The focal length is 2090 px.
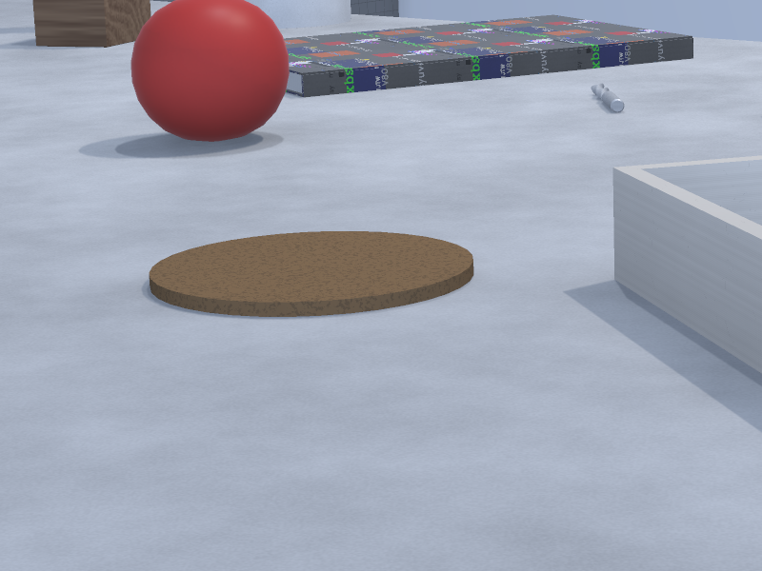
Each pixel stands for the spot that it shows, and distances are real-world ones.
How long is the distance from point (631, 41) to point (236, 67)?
0.283 m

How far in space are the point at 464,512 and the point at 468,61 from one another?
61.7 cm

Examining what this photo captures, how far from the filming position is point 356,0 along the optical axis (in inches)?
225.09

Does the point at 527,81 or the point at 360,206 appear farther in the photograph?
the point at 527,81

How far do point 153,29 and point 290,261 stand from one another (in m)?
0.251

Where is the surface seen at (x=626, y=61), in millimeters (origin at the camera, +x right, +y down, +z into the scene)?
(120, -110, 1027)

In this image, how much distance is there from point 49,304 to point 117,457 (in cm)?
14.7

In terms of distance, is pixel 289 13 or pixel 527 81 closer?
pixel 527 81

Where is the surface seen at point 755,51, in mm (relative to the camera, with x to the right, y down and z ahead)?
(190, -118, 1059)

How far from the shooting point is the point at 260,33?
0.822 m

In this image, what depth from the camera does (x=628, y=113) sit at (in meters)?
0.873

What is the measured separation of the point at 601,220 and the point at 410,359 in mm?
171

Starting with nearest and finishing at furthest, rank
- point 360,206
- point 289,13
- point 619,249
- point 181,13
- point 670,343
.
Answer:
point 670,343, point 619,249, point 360,206, point 181,13, point 289,13

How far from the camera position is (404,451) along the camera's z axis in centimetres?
43.2

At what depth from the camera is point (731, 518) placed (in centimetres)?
38.5

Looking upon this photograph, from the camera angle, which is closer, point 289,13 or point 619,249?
point 619,249

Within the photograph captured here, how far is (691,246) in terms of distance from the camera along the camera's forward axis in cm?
51.6

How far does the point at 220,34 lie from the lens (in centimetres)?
81.3

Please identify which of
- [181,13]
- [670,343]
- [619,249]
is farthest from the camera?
[181,13]

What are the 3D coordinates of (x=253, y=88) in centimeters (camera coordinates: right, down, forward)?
(-5.0, -7.7, 81.9)

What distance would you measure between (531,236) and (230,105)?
0.215m

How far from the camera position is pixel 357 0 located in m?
5.720

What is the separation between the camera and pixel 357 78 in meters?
0.970
